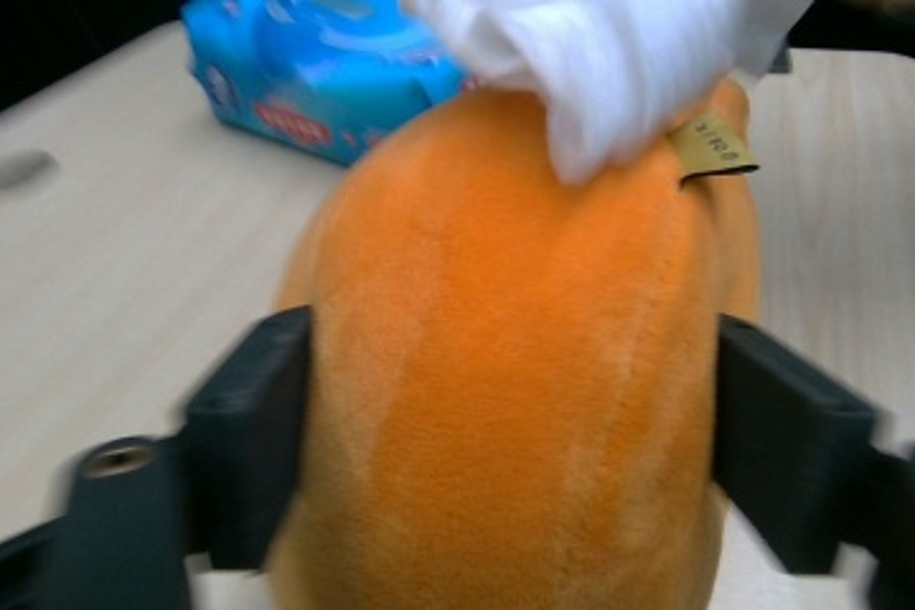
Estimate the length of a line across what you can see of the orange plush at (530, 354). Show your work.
Actual size: about 6.2 cm
Edge pixels: (314, 346), (716, 362)
Size in pixels = sqrt((716 - 314)^2 + (362 - 346)^2) = 402 px
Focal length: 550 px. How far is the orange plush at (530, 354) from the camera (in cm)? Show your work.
Depth = focal length * actual size / size in pixels = 550 * 6.2 / 402 = 8.5 cm
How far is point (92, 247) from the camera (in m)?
0.29
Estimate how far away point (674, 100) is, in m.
0.09
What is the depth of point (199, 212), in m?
0.30
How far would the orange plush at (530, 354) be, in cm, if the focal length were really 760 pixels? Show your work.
Depth = focal length * actual size / size in pixels = 760 * 6.2 / 402 = 11.7 cm
